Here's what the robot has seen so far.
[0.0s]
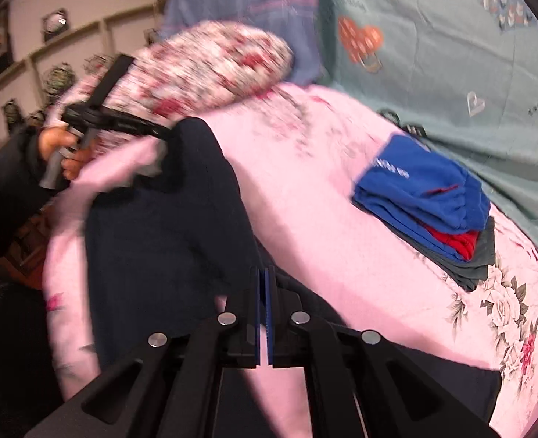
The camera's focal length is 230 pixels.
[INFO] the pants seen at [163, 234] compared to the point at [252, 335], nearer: the point at [252, 335]
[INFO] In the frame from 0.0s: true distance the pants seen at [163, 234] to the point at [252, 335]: 24 cm
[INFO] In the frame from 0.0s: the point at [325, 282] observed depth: 25 cm
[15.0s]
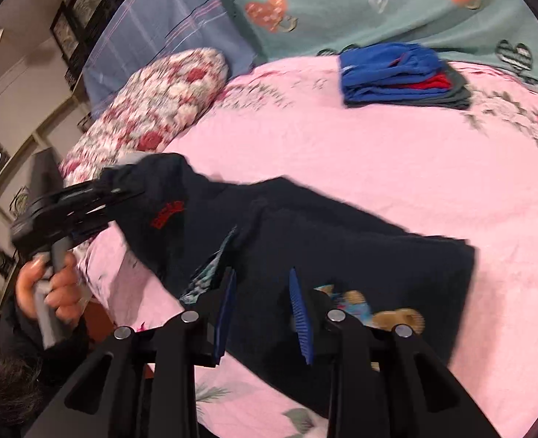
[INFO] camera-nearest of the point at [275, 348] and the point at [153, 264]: the point at [275, 348]
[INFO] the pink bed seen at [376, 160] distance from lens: 26 cm
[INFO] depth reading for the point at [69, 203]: 17 cm
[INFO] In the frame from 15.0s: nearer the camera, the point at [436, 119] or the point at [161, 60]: the point at [436, 119]
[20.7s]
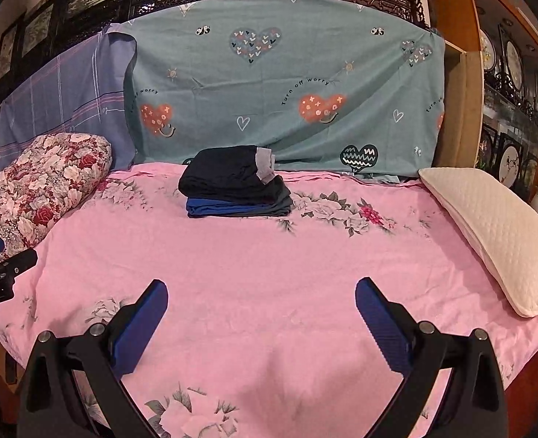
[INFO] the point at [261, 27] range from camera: 55 cm
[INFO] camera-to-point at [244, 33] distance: 56 cm
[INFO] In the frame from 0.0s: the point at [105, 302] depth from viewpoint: 20 cm
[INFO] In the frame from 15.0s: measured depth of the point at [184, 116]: 57 cm
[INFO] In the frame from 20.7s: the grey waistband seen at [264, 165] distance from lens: 51 cm
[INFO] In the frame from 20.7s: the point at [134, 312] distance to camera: 8 cm
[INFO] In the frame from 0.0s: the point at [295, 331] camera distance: 7 cm
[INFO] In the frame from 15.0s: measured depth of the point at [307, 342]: 7 cm
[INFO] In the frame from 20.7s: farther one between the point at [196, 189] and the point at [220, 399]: the point at [196, 189]
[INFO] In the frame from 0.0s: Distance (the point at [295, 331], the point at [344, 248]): 23 cm
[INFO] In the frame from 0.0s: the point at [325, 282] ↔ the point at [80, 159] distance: 37 cm
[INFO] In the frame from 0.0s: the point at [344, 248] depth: 28 cm
